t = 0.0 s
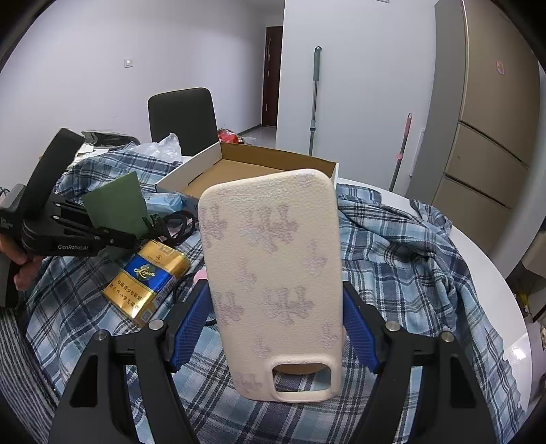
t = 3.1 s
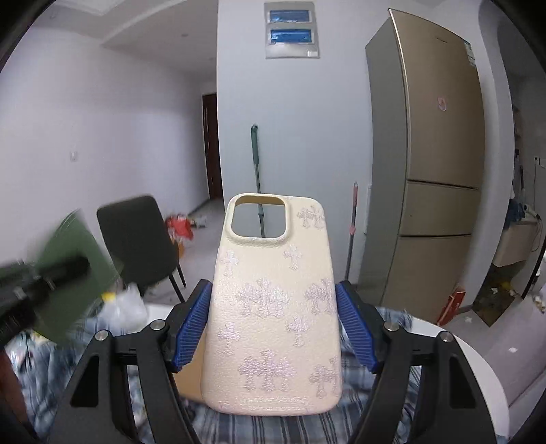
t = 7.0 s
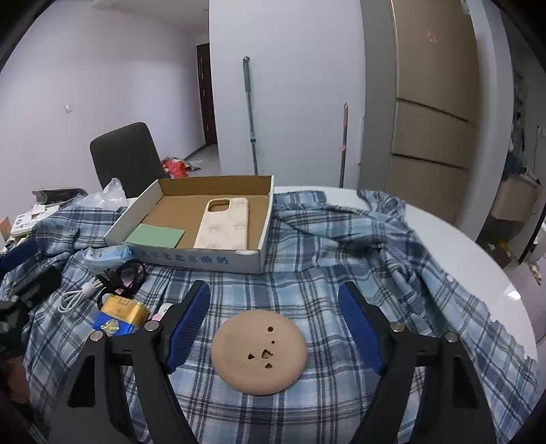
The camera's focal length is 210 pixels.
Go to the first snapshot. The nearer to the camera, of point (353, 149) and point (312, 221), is point (312, 221).
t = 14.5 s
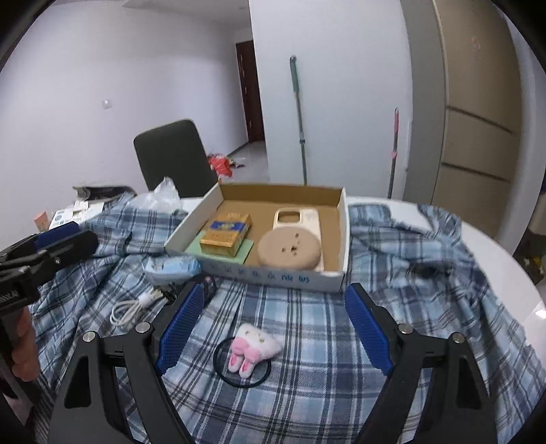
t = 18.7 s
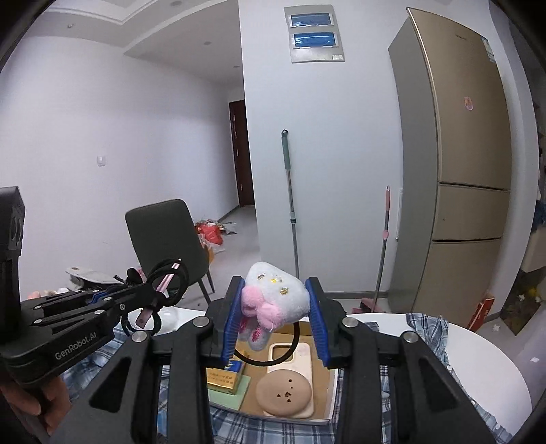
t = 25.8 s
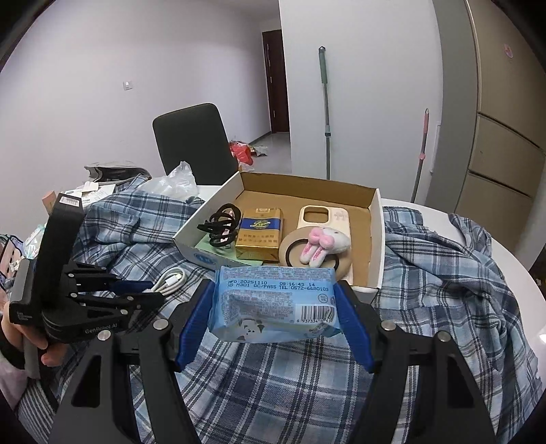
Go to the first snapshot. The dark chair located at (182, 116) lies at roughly 0.890 m from the camera.
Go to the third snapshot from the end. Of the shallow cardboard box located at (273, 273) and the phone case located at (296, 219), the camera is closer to the shallow cardboard box.
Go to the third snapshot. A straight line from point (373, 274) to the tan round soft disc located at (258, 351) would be 0.151 m long.
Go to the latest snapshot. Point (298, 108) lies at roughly 1.122 m from the camera.
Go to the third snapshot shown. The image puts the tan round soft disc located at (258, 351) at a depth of 0.149 m.
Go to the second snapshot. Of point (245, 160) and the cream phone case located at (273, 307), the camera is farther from point (245, 160).
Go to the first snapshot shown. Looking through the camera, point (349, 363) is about 0.138 m away.
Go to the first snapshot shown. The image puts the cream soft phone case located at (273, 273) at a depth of 0.101 m.
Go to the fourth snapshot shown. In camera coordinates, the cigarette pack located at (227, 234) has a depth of 0.292 m.
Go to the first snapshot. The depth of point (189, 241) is 0.241 m.
